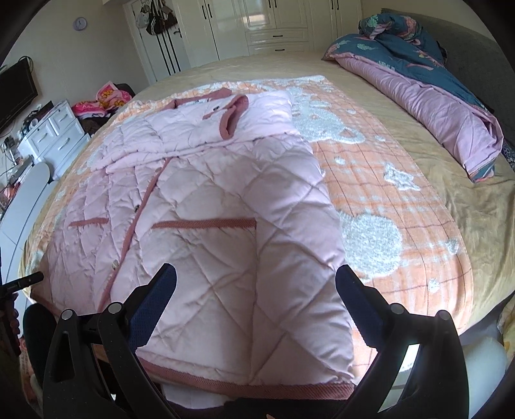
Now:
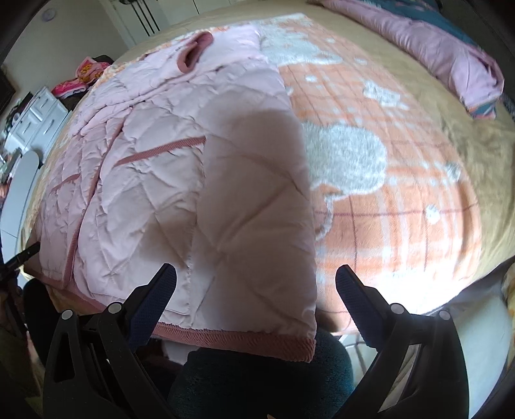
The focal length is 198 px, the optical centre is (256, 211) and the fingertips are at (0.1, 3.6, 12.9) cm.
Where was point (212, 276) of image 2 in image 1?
[274, 347]
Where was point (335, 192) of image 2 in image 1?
[362, 277]
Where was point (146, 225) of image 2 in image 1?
[204, 299]
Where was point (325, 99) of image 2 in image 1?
[353, 185]
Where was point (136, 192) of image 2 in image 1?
[189, 264]
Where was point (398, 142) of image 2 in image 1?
[411, 227]
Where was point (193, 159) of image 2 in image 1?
[247, 242]
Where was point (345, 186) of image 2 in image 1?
[370, 271]
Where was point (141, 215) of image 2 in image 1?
[197, 288]
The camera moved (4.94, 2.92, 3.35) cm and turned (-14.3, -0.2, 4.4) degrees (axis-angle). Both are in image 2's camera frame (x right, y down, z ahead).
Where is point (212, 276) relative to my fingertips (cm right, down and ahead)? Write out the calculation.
Match in image 1: (274, 347)
Lens distortion: too large to triangulate
Depth: about 11.8 cm
Right of the camera: about -2.8 cm
Down from the camera: about 4.1 cm
Offset = (right, down, depth) - fingertips = (-2.8, 4.1, 11.8) - (0.1, 3.6, 12.9) = (-2.9, 0.5, -1.1) cm
Is that point where the fingertips would close? maybe
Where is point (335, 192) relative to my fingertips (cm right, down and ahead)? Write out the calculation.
Match in image 1: (362, 277)
Lens distortion: too large to triangulate
Depth: about 15.4 cm
Right of the camera: about 6.5 cm
Down from the camera: about -1.5 cm
Offset = (right, down, depth) - fingertips = (6.5, -1.5, 15.4) - (0.1, 3.6, 12.9) = (6.4, -5.1, 2.5) cm
Is that point where the fingertips would close? no
